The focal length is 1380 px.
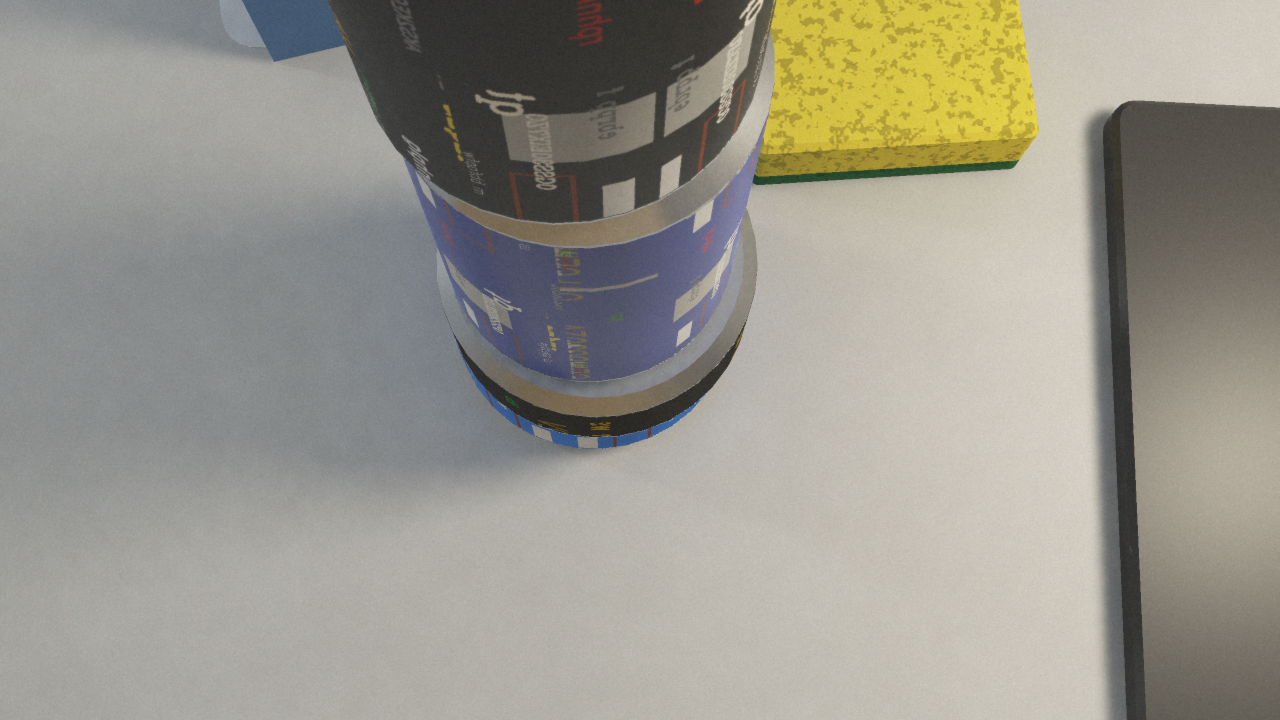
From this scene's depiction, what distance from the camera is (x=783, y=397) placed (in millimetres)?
424

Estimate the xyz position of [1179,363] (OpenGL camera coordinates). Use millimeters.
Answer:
(163, -1, -416)

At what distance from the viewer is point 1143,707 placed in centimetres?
39.1

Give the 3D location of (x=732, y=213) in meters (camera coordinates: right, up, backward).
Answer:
(0.019, 0.030, -0.278)

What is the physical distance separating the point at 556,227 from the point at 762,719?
20.5cm

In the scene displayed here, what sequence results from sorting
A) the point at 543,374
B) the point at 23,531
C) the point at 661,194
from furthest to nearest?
the point at 23,531, the point at 543,374, the point at 661,194

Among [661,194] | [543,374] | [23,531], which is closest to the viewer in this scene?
[661,194]

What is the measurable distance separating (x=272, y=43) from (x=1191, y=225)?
29.4cm

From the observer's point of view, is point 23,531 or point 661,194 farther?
point 23,531

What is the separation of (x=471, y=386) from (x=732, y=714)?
0.411 feet

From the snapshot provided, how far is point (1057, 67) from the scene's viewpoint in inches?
17.88

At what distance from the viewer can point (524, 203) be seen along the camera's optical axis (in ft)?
0.766

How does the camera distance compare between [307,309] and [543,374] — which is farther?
[307,309]

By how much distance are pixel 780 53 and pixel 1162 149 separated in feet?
0.410

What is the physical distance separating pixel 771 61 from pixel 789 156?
162 millimetres

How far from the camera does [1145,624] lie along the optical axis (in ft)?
1.300

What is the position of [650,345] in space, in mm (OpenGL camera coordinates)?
(2, 3, -326)

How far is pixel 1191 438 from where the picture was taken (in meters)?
0.410

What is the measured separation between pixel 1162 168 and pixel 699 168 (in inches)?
9.67

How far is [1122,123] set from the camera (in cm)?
43.6

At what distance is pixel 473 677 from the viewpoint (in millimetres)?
402

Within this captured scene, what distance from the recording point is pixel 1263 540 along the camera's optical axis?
0.403 meters
